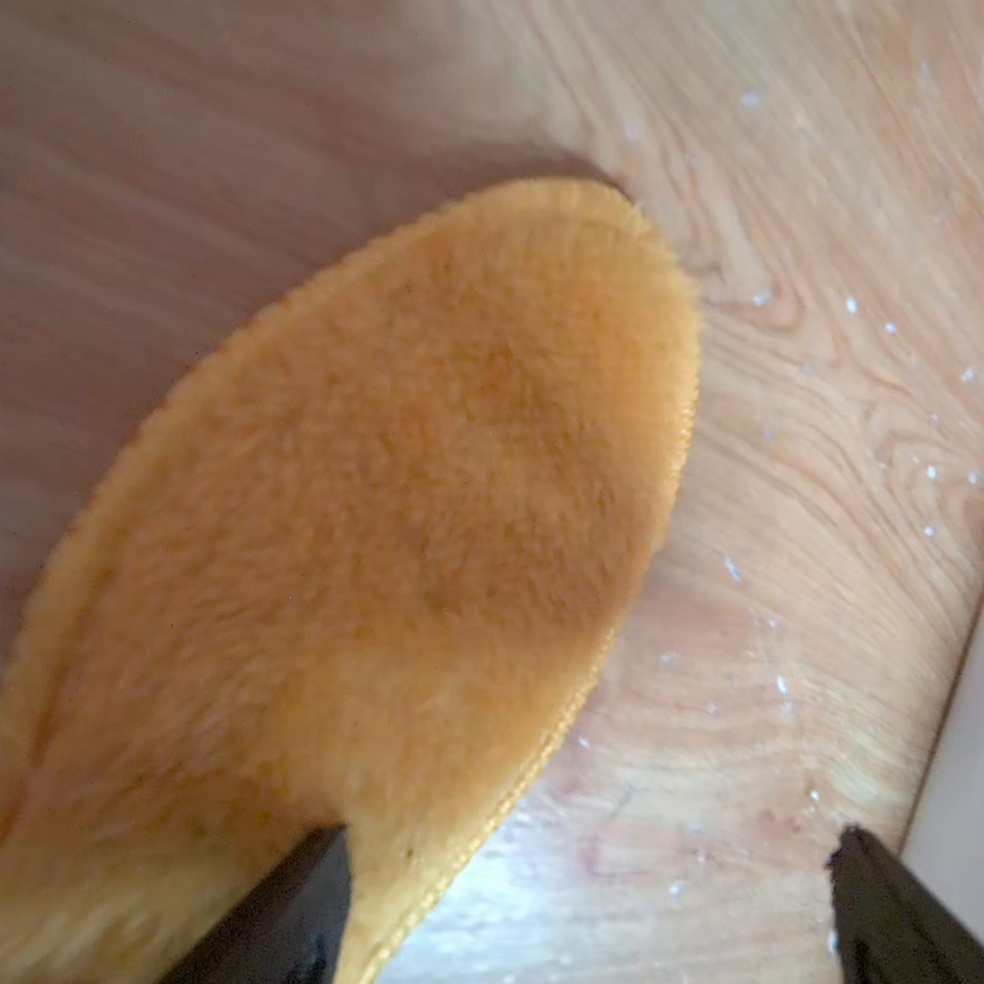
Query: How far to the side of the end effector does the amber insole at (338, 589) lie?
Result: Looks like 3.7 centimeters left.
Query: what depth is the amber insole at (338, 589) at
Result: Approximately 9.1 centimeters.
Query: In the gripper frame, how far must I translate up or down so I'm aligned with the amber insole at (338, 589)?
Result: Just 3.8 centimeters up.
